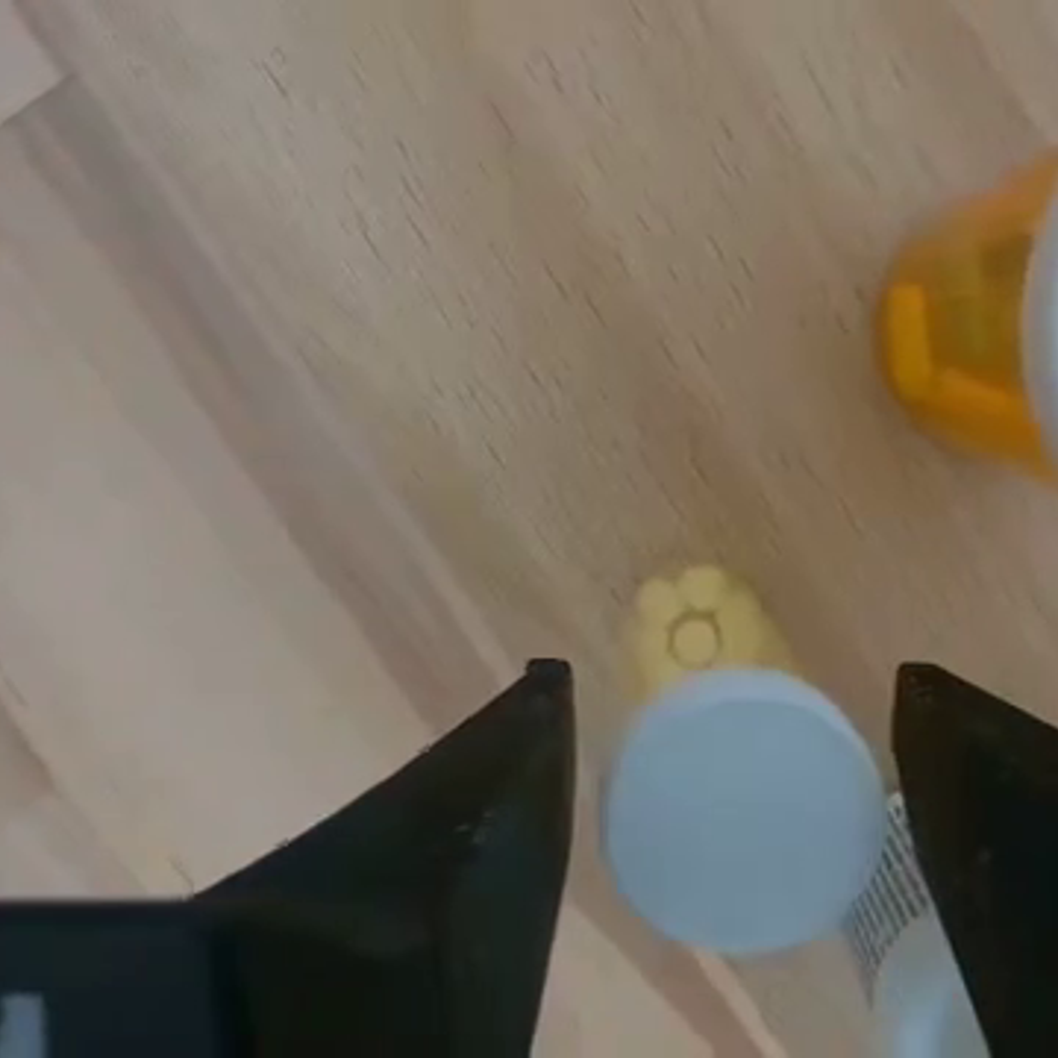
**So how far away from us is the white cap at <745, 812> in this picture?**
0.09 metres

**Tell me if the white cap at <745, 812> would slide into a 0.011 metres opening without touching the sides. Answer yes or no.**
no

